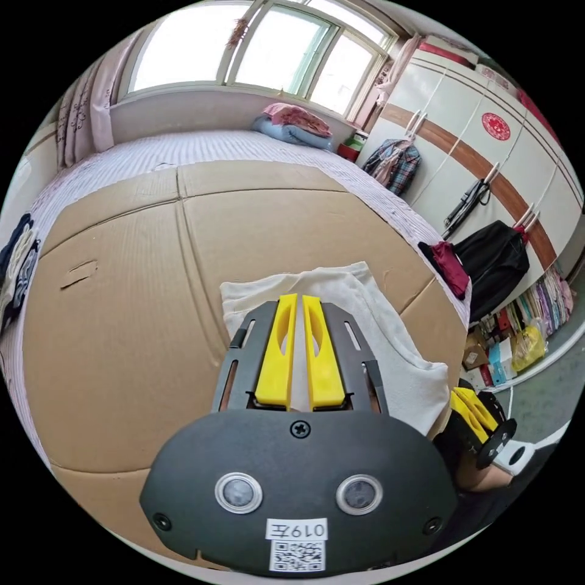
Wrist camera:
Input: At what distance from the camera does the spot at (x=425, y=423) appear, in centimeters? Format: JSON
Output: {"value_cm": 24.0}
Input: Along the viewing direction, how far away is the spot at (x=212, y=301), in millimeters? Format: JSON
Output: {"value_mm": 277}
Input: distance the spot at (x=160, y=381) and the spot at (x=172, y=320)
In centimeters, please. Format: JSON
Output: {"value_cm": 10.0}
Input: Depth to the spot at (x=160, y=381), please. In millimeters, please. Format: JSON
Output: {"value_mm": 183}
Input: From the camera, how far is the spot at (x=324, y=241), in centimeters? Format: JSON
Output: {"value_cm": 46.2}
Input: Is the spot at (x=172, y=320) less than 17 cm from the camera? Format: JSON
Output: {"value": false}
